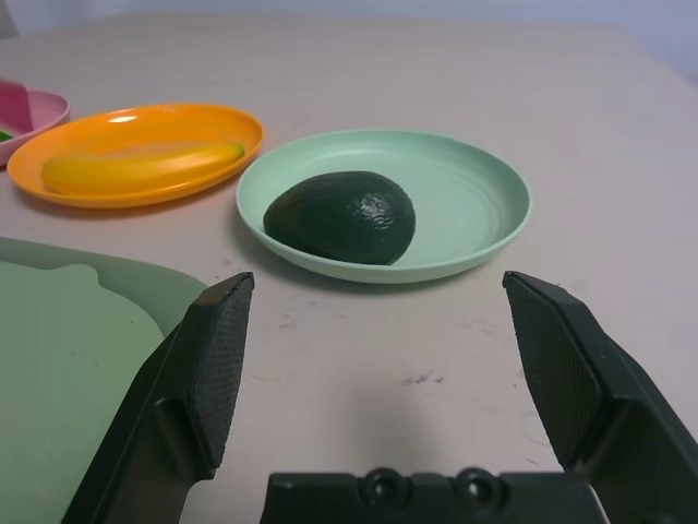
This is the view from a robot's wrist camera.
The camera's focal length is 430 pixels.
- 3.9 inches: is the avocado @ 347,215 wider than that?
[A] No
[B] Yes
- A
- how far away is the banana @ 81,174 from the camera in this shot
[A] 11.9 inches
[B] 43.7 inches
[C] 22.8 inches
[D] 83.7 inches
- A
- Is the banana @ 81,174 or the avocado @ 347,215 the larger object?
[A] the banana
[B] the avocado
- A
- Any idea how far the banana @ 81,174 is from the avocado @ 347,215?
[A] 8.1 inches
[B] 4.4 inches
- A
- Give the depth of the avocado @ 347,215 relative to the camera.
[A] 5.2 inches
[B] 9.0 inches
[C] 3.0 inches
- B
